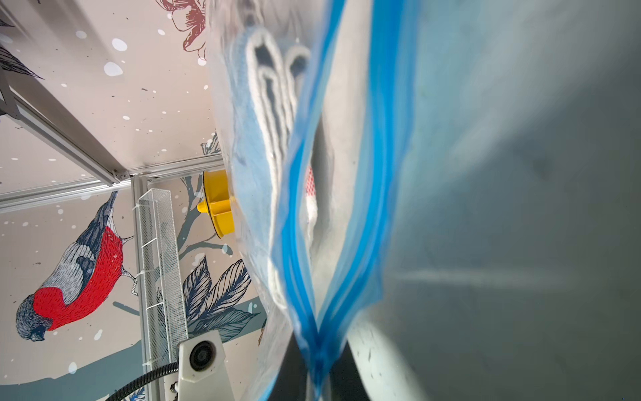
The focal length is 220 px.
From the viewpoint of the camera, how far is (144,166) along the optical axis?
0.747 meters

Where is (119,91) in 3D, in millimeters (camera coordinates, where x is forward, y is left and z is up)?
(511, 455, 226)

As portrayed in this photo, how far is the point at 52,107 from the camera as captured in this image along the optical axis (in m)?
0.485

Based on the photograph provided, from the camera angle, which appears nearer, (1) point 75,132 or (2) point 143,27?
(2) point 143,27

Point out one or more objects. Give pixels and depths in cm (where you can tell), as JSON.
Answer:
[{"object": "folded blue towel", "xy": [256, 138]}, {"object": "yellow pot", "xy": [217, 205], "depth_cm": 51.1}]

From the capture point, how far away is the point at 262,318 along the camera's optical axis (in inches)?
27.74

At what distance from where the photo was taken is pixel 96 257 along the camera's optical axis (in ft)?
2.189

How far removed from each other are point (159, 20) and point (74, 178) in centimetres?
57.4

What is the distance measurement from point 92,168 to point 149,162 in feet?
0.465

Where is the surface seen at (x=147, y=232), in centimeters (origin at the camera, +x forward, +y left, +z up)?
(65.7, 50.2, -9.4)

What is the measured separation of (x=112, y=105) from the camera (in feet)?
1.747

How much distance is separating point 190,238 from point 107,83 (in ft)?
1.428

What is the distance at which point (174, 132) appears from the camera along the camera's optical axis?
66.6 cm

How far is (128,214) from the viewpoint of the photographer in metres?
0.720

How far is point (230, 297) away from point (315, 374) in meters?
0.725

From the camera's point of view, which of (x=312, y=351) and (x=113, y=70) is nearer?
(x=312, y=351)

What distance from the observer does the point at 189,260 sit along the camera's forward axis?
71.6cm

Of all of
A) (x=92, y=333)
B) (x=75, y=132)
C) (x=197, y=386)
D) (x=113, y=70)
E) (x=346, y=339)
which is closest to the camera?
(x=346, y=339)
